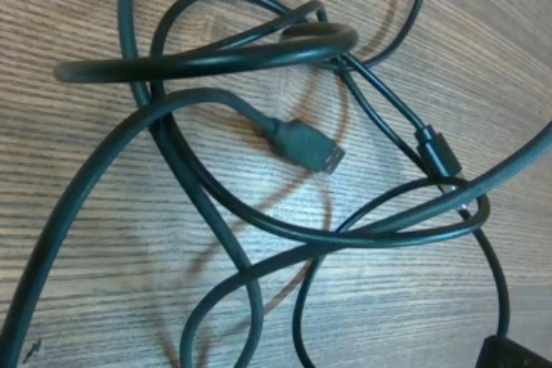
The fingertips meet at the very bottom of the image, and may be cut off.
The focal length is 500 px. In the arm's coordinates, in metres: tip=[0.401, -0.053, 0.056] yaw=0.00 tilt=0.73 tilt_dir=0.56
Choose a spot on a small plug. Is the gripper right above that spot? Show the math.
Small plug: at (310, 149)
Spot straight below the gripper: (100, 269)
Error right in the image ~ 0.082 m
Error up in the image ~ 0.036 m
Image right, in the arm's axes = (cos(yaw), sin(yaw)) = (cos(0.00), sin(0.00)) = (1.000, 0.000)
Image up, in the arm's axes = (-sin(yaw), cos(yaw)) = (0.000, 1.000)
Move = error right * image right + error up * image up = 0.082 * (1.000, 0.000) + 0.036 * (0.000, 1.000) = (0.082, 0.036) m
Target = tip + move = (0.401, -0.053) + (0.082, 0.036) = (0.483, -0.017) m
Distance to move = sqrt(0.082**2 + 0.036**2) = 0.090 m
Lined up (within 0.02 m)? 0.090 >= 0.02, so no
